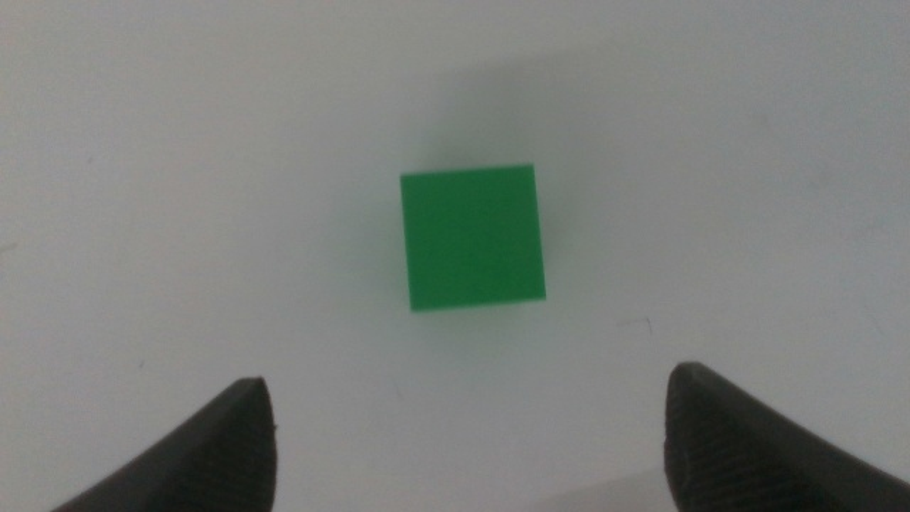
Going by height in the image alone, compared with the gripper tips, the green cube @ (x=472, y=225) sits higher.
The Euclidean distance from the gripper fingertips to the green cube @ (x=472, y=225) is 0.11 m.
